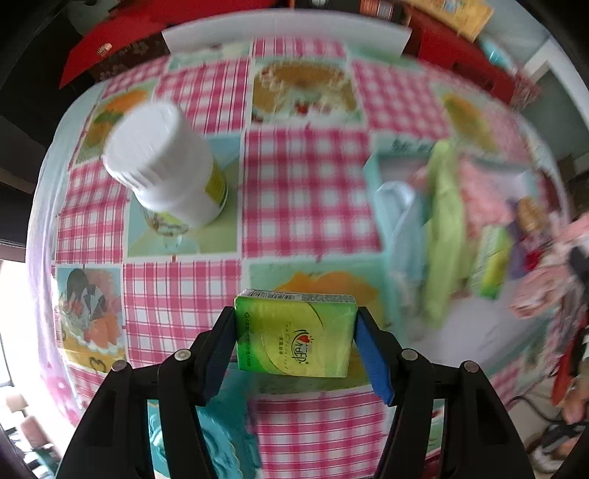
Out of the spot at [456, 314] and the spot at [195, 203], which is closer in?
spot at [195, 203]

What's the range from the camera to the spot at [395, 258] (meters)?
0.136

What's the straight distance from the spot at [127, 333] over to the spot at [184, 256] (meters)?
0.084

